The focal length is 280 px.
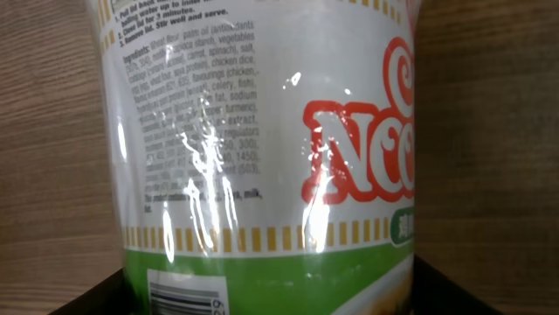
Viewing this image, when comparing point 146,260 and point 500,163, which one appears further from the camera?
point 500,163

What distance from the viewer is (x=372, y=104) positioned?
6.4 centimetres

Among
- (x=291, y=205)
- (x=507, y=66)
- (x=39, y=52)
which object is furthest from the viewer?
(x=39, y=52)

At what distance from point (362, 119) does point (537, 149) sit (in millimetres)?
115

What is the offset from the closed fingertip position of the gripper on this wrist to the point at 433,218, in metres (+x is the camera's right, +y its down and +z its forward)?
(0.077, -0.004, 0.045)

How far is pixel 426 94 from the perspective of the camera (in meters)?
0.131

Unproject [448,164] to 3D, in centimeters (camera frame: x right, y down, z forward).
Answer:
(8.0, 0.3, 13.4)

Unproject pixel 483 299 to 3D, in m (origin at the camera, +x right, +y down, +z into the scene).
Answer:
(0.103, 0.072, 0.143)

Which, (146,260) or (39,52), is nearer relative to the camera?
(146,260)

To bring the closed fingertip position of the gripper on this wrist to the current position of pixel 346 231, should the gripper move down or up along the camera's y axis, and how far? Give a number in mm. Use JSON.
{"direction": "up", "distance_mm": 18}

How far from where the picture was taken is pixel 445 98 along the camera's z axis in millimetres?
129

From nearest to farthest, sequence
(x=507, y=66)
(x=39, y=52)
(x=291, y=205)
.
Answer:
(x=291, y=205), (x=507, y=66), (x=39, y=52)

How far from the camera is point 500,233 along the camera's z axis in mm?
135

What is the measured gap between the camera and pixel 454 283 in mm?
66

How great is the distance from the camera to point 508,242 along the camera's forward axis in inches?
5.32

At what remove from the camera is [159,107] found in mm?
63

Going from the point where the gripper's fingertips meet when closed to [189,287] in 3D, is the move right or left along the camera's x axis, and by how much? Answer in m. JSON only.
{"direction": "left", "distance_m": 0.019}

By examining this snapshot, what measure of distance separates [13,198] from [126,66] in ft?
0.690

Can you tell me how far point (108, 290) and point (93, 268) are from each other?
0.550ft

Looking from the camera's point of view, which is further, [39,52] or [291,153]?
[39,52]

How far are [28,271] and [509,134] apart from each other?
1.048ft

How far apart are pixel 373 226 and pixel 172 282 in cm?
4.6

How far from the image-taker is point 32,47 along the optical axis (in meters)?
0.174

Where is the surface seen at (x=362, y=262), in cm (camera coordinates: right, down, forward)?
(1.8, 2.3, 6.2)

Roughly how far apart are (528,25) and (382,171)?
0.368 ft

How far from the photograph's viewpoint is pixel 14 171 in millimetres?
195

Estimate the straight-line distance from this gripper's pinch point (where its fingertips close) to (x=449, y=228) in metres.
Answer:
0.096
